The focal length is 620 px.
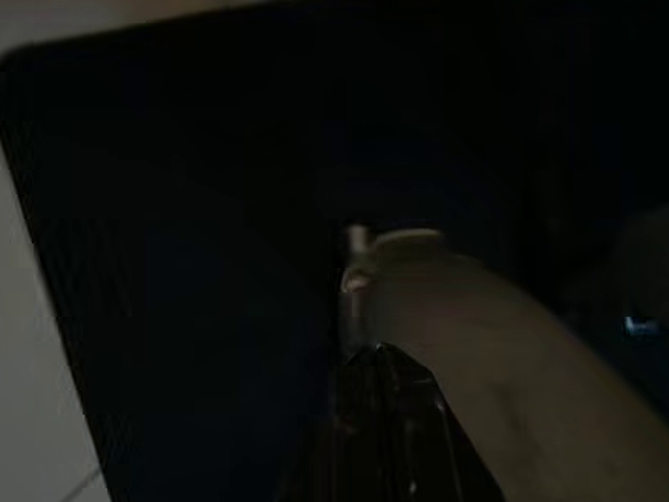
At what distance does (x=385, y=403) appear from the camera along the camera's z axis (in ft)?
0.274

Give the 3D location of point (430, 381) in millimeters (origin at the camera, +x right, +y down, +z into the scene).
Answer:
(14, 19, 90)

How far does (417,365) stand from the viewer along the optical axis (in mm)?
94

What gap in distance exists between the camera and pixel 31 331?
1.988 ft

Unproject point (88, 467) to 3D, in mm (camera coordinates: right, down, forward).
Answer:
(-255, 225, 624)

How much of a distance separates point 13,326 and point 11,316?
0.036 ft

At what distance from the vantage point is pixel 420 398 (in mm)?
85

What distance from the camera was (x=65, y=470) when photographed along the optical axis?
62.4 centimetres

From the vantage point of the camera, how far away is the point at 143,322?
2.071 feet

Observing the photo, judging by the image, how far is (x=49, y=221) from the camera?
0.619 metres

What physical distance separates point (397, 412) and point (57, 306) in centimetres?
60.3

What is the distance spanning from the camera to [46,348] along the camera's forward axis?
0.603m

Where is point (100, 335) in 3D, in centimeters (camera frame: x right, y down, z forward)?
(-24.0, 8.8, 62.9)

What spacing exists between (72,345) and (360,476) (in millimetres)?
606

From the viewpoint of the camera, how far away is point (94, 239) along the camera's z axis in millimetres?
622
